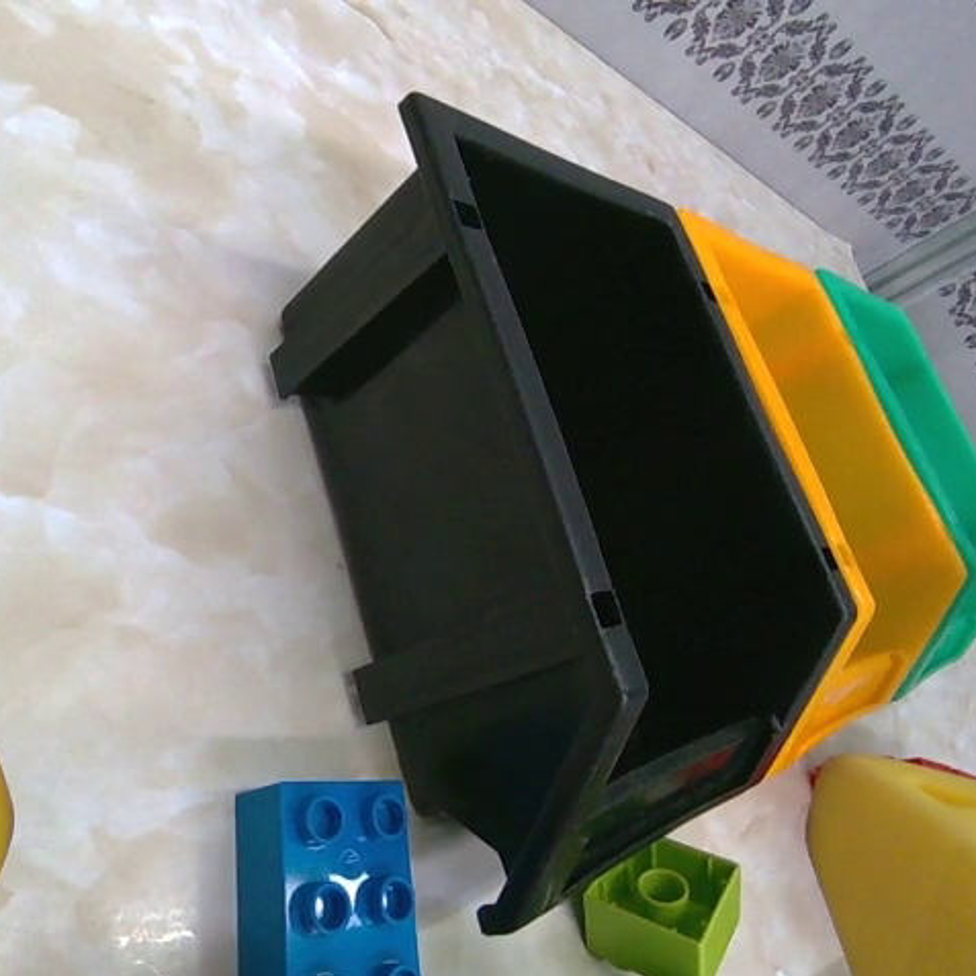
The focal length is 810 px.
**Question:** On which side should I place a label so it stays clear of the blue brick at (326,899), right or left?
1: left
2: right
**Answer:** 2

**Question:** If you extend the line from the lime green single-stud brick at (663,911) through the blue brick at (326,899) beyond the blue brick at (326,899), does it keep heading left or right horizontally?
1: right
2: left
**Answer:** 2

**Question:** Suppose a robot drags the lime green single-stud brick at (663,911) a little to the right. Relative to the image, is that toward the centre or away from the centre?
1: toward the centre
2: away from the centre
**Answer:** 2

